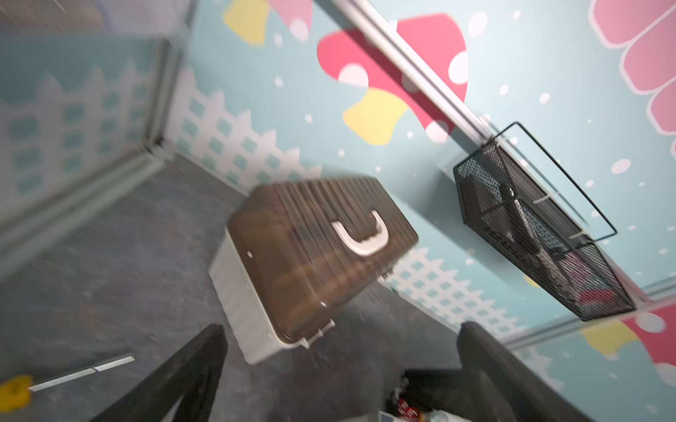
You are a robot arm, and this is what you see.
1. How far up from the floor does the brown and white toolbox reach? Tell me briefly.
It's 22.0 cm tall.
